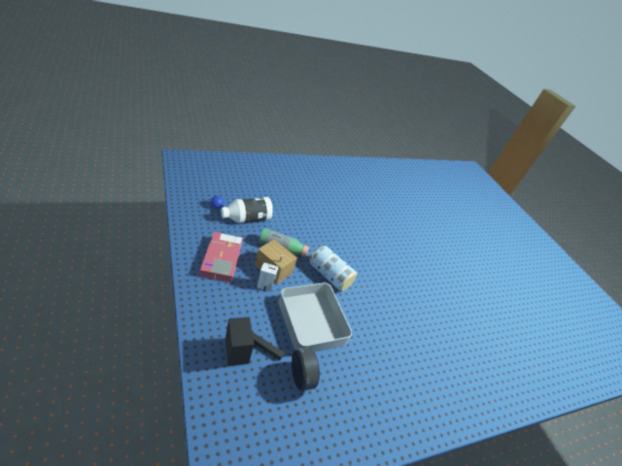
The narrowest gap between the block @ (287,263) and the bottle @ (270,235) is 1.4 centimeters.
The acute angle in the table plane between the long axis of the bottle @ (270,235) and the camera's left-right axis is 14°.
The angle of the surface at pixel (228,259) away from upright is 90°.
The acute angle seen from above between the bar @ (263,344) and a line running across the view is 29°.
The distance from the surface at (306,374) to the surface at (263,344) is 13.7 centimeters.
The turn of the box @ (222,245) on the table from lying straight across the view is 87°.
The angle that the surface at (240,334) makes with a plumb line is 90°.
